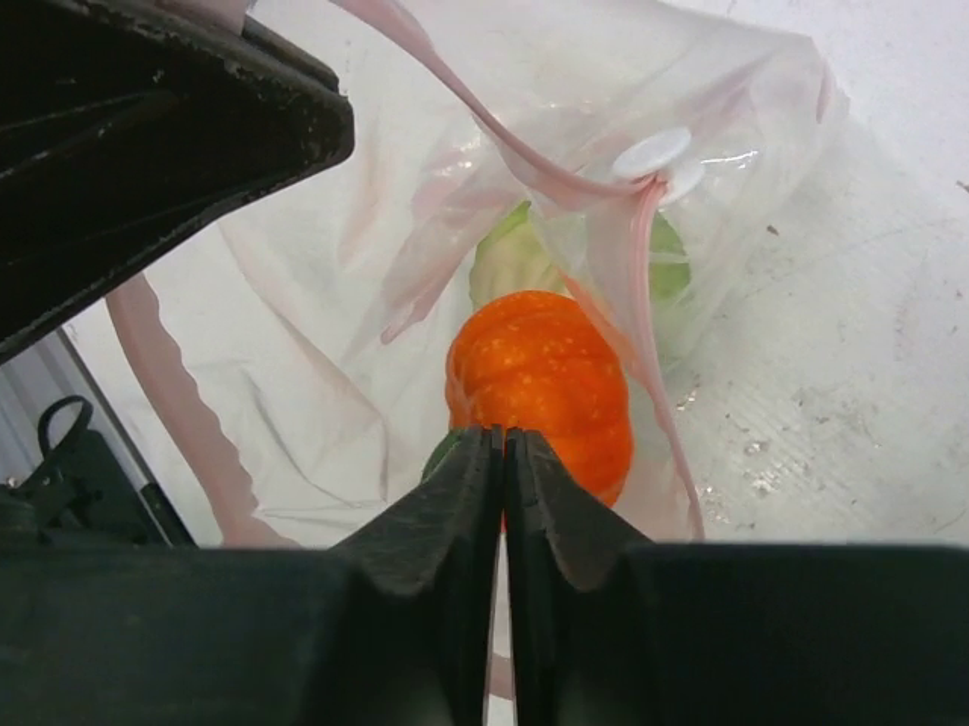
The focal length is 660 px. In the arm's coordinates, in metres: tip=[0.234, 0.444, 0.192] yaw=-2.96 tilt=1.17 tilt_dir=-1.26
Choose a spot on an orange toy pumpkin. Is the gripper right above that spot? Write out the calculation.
Orange toy pumpkin: pixel (535, 369)
Spot straight below the gripper: (616, 501)
Offset right in the image: about -0.005 m
Offset up in the image: about 0.030 m
Image right, in the arm's axes = (cos(yaw), sin(yaw)) = (cos(-2.96), sin(-2.96)) = (-0.984, -0.181)
Image up, in the arm's axes = (-sin(yaw), cos(yaw)) = (0.181, -0.984)
Move = offset right * image right + offset up * image up = -0.005 * (-0.984, -0.181) + 0.030 * (0.181, -0.984) = (0.010, -0.029) m
Target = tip + move = (0.234, 0.444) + (0.010, -0.029) = (0.244, 0.415) m
Length of the move = sqrt(0.010^2 + (-0.029)^2) = 0.031 m
Lined up (within 0.02 m)? 0.031 >= 0.02, so no
